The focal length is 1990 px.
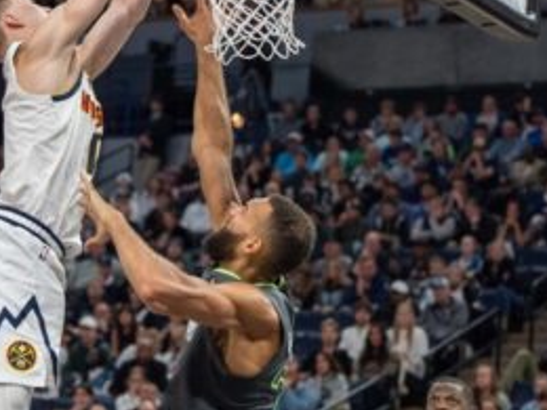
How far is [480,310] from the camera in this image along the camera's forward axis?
61.6ft

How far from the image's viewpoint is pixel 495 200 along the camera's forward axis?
20.6 metres

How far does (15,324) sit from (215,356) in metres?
0.71

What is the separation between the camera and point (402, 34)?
26.5 metres

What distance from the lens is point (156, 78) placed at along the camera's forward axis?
1089 inches

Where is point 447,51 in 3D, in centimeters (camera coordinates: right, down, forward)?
(226, -200, 2607)

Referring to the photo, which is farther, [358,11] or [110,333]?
[358,11]

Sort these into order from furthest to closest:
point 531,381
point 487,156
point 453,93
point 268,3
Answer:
point 453,93 > point 487,156 > point 531,381 > point 268,3

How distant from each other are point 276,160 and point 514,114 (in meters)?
2.75

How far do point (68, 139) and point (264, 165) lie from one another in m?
15.1

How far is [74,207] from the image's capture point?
7230mm

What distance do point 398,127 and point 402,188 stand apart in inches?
61.4

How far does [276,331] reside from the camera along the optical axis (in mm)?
6886

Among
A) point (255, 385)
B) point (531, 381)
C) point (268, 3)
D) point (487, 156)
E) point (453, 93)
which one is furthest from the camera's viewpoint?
point (453, 93)

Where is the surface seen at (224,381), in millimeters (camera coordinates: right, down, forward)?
(-172, 616, 6935)

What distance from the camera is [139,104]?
2747 centimetres

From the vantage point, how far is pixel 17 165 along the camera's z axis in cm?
711

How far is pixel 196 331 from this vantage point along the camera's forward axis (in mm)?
7134

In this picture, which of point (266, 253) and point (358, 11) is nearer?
point (266, 253)

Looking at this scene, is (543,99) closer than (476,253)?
No

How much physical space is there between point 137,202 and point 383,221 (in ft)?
12.2

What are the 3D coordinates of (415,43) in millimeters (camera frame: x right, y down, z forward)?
(1869, -2137, 26376)

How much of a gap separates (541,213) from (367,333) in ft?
10.4
